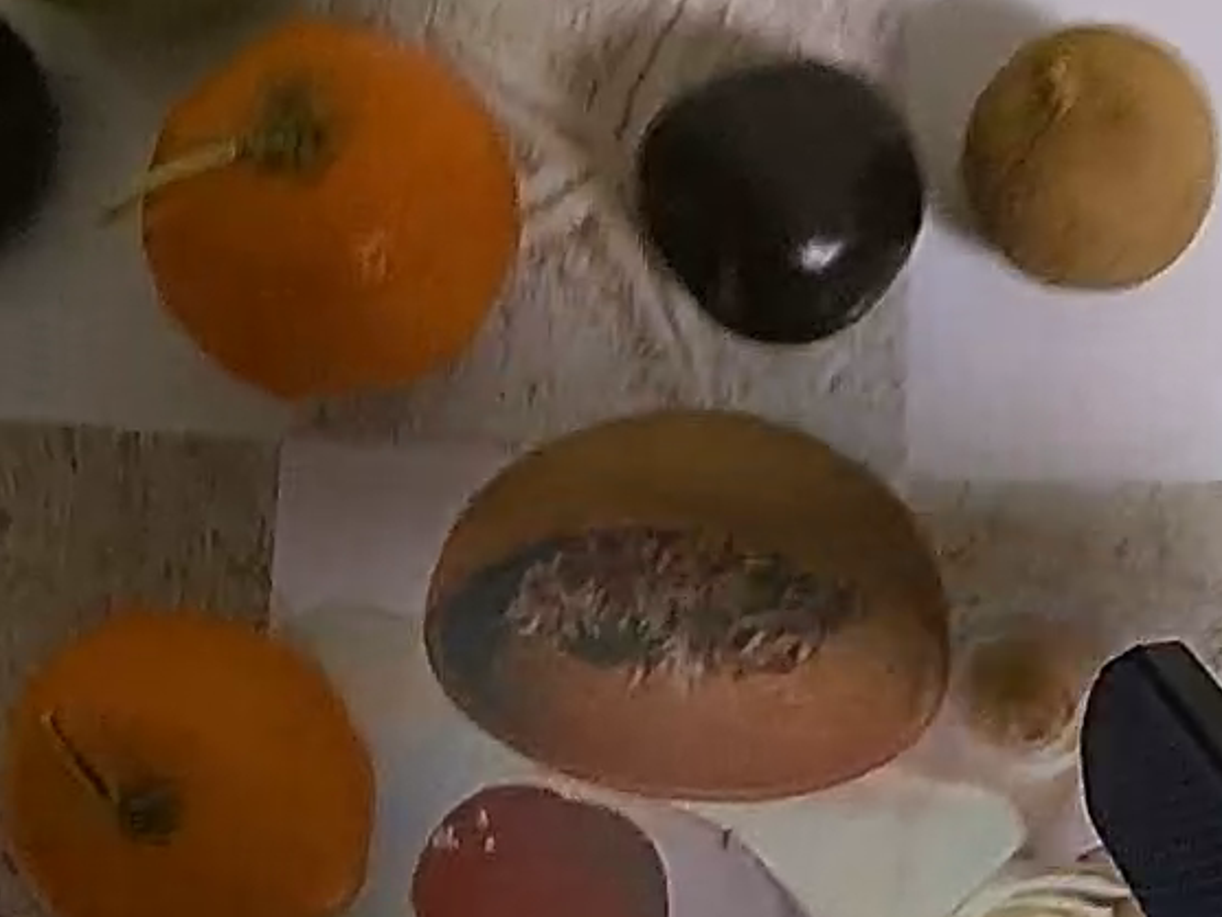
Physically, between the orange fruit at (336, 211) and the brown fruit at (1091, 141), the wider object is the orange fruit.
The brown fruit at (1091, 141) lies, in relation to the orange fruit at (336, 211), on the right side of it in the image.
